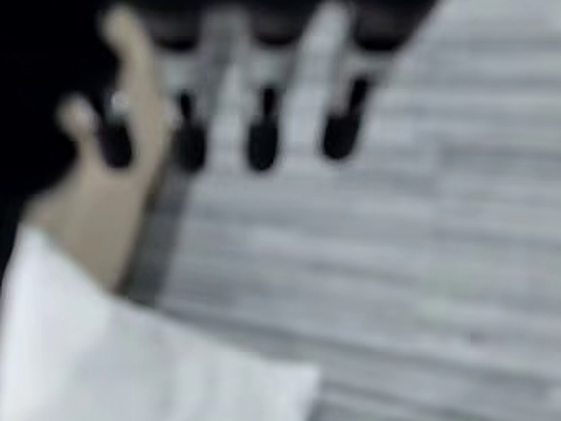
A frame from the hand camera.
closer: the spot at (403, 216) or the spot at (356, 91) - The spot at (356, 91)
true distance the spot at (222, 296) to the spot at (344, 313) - 0.16 m
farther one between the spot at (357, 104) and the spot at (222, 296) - The spot at (222, 296)
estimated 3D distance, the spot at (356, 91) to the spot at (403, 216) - 0.54 m
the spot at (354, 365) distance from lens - 0.61 m
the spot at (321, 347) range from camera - 0.62 m
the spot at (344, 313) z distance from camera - 0.63 m
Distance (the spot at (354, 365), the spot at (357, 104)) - 0.51 m
